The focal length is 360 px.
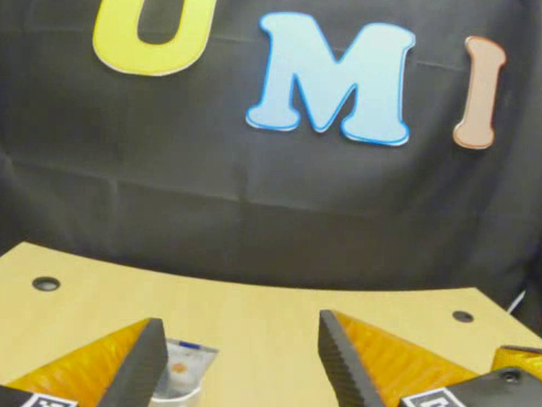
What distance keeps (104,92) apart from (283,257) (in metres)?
0.64

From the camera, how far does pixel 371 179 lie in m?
0.83

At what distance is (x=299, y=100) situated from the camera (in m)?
0.78

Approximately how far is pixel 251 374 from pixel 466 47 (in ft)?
3.22

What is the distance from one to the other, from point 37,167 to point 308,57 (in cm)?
76.4

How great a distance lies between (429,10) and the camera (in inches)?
28.69

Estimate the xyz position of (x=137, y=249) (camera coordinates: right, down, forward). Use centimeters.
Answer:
(-33.5, 13.9, 84.6)

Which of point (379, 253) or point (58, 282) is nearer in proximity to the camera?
point (58, 282)

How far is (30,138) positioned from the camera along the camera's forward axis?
0.75 meters

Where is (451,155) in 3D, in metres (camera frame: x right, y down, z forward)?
(0.470, -0.126, 0.820)

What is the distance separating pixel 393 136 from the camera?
2.643ft

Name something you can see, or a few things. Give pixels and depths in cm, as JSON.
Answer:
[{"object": "pale wooden bench", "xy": [263, 328], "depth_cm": 64.8}]

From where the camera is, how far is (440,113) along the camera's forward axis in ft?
2.58

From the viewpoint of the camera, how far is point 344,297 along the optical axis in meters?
0.82

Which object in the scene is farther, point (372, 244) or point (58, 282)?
point (372, 244)

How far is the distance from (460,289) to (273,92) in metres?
0.82

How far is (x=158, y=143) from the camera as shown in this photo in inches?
31.02
